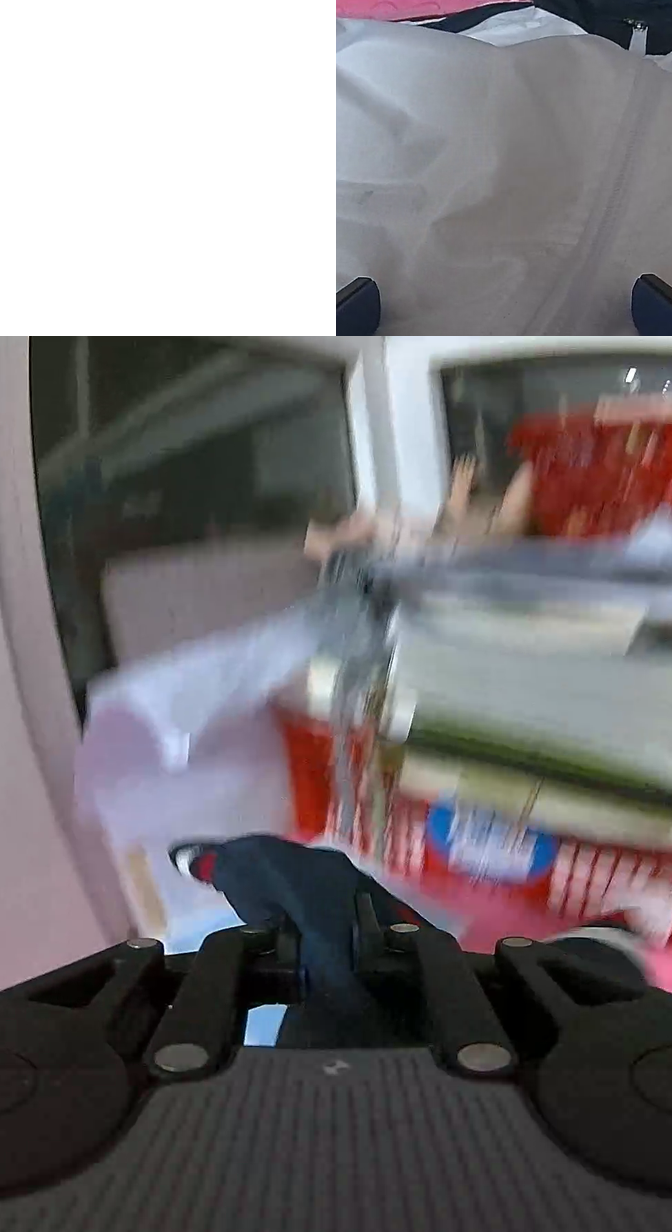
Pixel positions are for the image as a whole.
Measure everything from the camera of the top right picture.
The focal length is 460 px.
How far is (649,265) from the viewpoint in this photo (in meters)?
0.132

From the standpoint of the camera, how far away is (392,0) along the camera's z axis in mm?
476

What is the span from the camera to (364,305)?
4.49 inches

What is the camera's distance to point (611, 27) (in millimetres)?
346
